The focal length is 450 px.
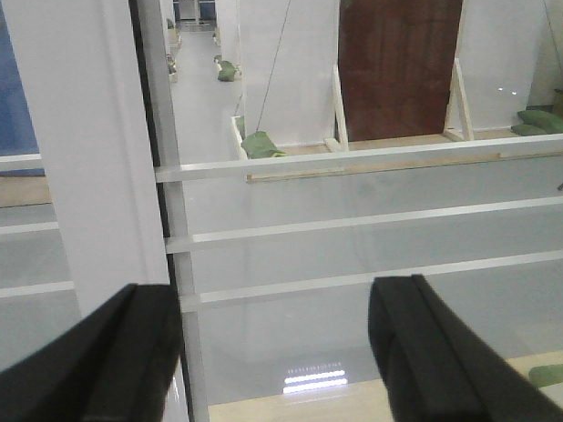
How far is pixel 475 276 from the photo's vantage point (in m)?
0.442

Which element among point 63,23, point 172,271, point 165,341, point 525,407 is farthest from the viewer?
point 172,271

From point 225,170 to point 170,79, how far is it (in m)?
0.095

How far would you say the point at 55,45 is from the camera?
0.936 feet

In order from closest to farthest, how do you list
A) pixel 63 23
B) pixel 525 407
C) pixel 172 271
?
pixel 525 407 < pixel 63 23 < pixel 172 271

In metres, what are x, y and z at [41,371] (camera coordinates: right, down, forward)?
(-0.040, 0.027, 0.076)

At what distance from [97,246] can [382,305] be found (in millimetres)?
299

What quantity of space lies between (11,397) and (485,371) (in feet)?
0.250

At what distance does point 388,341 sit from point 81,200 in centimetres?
29.5

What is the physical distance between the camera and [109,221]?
1.121ft

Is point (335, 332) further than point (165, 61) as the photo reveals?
Yes

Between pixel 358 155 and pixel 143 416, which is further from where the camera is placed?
pixel 358 155

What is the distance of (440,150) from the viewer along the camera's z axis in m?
0.417

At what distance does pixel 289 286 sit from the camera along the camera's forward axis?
1.344 ft

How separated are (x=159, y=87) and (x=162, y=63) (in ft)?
0.062

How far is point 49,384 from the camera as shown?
2.83 inches

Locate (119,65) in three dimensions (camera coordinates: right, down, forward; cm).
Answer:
(-11.0, -10.0, 30.1)

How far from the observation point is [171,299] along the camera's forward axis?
0.104m

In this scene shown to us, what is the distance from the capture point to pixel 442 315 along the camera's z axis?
0.095m

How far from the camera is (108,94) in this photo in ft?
1.000

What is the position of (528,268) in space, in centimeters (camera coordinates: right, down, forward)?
(24.2, 5.6, 44.9)

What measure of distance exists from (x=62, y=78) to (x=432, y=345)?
0.966 feet

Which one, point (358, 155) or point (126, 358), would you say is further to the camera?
point (358, 155)
